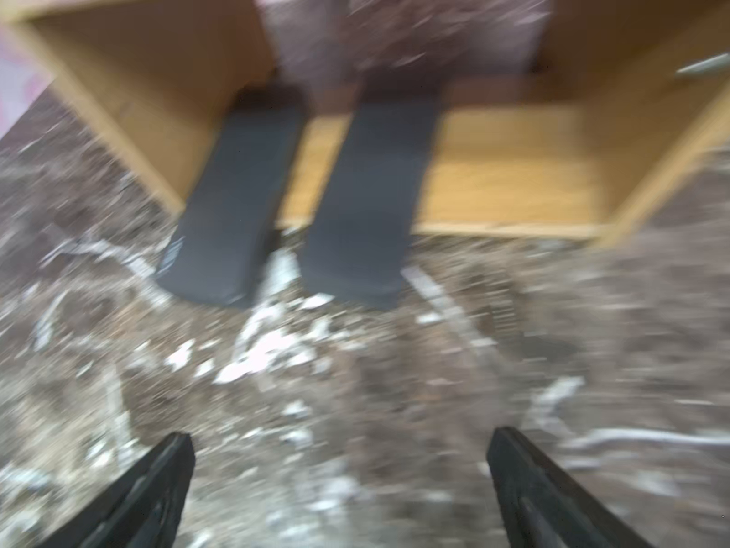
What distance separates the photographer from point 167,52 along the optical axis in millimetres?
215

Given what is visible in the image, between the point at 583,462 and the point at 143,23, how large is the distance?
0.363 m

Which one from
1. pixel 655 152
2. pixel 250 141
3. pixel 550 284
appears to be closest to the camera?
pixel 655 152

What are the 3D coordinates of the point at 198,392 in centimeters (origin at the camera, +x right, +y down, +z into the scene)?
(-11.8, 7.8, 20.5)

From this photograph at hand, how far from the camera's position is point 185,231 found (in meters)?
0.218

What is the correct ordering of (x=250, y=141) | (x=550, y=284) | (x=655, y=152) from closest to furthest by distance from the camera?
(x=655, y=152) < (x=550, y=284) < (x=250, y=141)

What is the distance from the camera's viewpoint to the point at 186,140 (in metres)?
0.239

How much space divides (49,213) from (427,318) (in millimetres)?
414

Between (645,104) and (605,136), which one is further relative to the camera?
(605,136)

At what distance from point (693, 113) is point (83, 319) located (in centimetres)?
40.8

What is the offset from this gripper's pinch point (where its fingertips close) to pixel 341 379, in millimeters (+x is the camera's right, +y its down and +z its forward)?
(-11, 14, 107)

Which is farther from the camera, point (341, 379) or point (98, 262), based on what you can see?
point (98, 262)

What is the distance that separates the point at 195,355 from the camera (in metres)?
0.217

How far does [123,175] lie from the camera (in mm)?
321

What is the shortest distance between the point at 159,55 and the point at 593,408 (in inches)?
13.76

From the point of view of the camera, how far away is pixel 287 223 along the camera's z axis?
243 millimetres

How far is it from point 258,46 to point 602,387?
1.371 ft

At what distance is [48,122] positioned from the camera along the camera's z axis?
397mm

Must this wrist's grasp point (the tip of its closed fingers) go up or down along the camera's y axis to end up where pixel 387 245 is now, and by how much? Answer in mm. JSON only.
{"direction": "up", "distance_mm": 68}

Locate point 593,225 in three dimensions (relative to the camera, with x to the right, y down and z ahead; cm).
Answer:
(14.3, -2.8, 21.1)

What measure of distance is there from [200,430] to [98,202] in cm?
27.2

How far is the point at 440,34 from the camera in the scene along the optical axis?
0.367m

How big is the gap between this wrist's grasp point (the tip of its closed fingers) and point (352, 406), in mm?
102

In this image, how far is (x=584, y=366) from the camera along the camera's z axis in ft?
0.635

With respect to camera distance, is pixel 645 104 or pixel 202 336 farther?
pixel 202 336

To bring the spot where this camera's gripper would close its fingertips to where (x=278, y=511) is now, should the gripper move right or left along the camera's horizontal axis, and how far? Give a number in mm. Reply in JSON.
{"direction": "left", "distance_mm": 45}

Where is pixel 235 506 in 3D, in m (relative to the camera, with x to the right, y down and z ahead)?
(-0.077, 0.128, 0.173)
